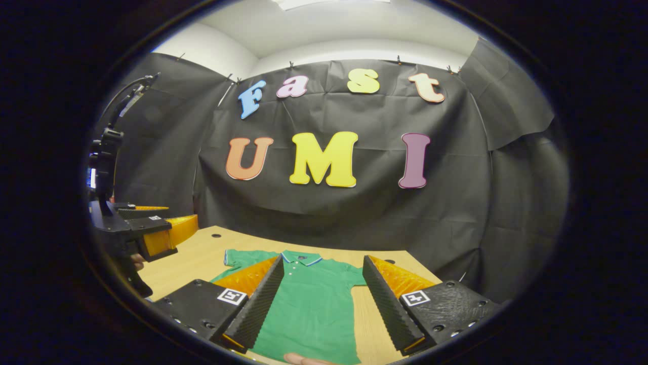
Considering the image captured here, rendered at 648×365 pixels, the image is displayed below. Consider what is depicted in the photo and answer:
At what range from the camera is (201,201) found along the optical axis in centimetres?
86.9

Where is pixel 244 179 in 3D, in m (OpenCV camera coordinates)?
(-0.477, -0.052, 0.853)

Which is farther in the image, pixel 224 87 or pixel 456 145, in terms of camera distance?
pixel 224 87

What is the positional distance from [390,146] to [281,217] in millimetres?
693

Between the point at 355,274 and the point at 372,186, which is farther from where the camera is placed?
the point at 372,186

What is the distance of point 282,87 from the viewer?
882 mm

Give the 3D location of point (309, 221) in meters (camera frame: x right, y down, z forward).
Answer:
(-0.088, 0.202, 0.808)

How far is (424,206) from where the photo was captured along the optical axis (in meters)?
0.688

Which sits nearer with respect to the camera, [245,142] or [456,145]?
[456,145]

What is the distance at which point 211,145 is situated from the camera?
2.919 feet

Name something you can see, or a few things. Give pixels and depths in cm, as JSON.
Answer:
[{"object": "shirt", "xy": [311, 304], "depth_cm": 33.0}, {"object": "table", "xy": [202, 253], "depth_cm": 46.5}]

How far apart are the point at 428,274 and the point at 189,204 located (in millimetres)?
1392

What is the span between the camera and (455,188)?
625mm

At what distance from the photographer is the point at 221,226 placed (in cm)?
87.0

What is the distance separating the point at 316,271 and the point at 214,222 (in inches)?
31.61

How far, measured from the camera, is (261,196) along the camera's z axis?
0.839 m

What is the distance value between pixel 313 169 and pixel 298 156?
11.9 cm

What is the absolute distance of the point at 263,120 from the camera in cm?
89.1
